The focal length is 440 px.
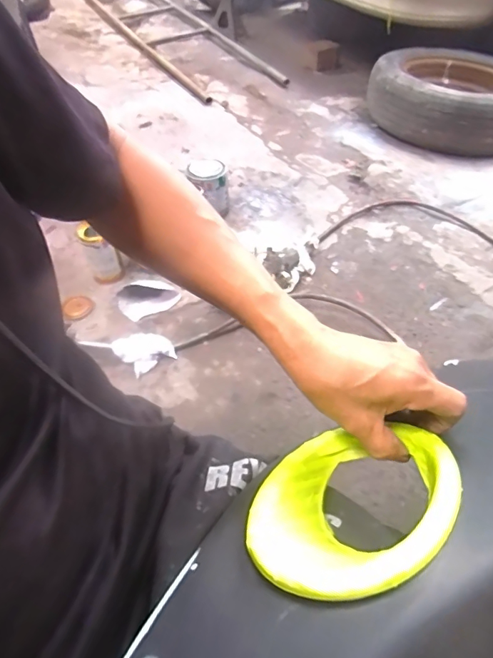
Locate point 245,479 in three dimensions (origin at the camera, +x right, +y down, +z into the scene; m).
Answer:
(0.001, 0.122, 0.380)

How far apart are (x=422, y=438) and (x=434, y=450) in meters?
0.019

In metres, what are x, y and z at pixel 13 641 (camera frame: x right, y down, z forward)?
(-0.117, 0.156, 0.248)

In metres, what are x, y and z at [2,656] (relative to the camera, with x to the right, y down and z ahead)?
(-0.119, 0.160, 0.244)

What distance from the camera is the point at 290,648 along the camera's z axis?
237 millimetres

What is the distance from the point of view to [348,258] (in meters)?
1.034

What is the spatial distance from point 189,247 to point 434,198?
1.057 meters

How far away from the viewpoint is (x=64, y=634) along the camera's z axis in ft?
0.923

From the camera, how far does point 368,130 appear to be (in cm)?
145.0

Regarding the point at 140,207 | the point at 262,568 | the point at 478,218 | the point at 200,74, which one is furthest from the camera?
the point at 200,74

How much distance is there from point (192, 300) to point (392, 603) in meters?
0.774

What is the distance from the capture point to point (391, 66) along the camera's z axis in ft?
4.479

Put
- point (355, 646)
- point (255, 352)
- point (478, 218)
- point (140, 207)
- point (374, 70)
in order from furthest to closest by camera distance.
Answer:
1. point (374, 70)
2. point (478, 218)
3. point (255, 352)
4. point (140, 207)
5. point (355, 646)

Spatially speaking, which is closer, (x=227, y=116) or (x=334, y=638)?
(x=334, y=638)

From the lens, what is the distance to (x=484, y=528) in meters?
0.265

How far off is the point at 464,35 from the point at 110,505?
6.173ft

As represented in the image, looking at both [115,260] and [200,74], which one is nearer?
[115,260]

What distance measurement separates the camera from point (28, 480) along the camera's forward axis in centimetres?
24.8

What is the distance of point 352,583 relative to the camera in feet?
0.804

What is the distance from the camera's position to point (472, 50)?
151.1 centimetres

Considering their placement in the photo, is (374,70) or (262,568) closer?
(262,568)

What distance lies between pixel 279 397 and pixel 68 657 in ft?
1.886

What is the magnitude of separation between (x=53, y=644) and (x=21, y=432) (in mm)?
130
